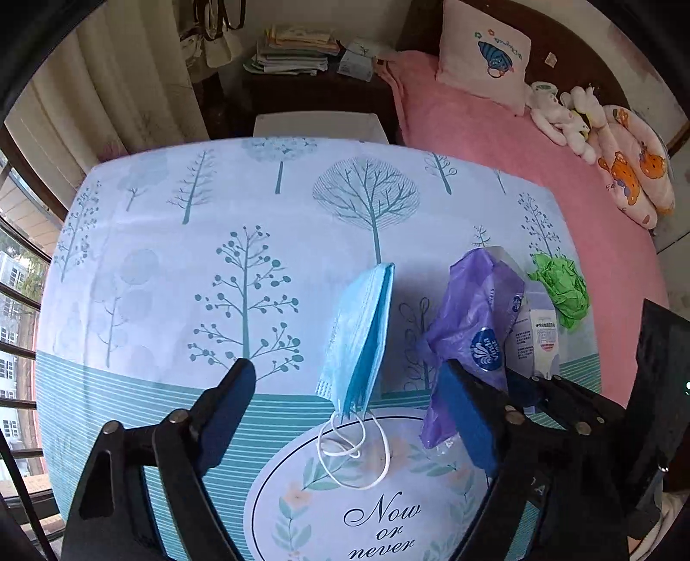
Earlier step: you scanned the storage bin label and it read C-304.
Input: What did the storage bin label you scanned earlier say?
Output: The storage bin label read C-304.
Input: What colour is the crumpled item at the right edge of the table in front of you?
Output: The crumpled item is bright green.
Input: Work out how far the point @ x=318, y=125 is from the camera's viewpoint. Use centimeters. Tell me briefly.
Output: Depth: 58.3 centimetres.
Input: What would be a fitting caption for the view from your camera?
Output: A robot gripper reaches over a table with a patterned cloth and several small items, beside a bed.
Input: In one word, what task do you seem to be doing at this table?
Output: Tidying
Input: Find the distance between the folded blue face mask @ x=358, y=328 and the camera. Use centimeters. Tell me briefly.
Output: About 13.6 centimetres from the camera.
Input: Could you estimate how much farther the pink bed @ x=496, y=143 is from the camera than the point at x=561, y=309? Use centimeters. Answer in a sentence.
Output: Depth difference is 29.9 centimetres.
